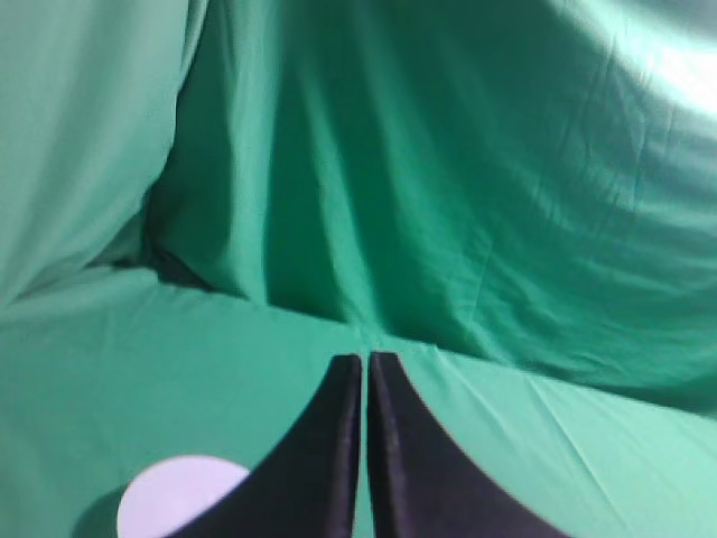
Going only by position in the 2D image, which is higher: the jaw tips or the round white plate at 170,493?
the jaw tips
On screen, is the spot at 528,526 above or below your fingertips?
below
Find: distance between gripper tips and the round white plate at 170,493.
around 29.7 centimetres
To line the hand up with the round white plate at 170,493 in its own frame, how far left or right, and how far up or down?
left by 12.5 centimetres / down by 20.3 centimetres
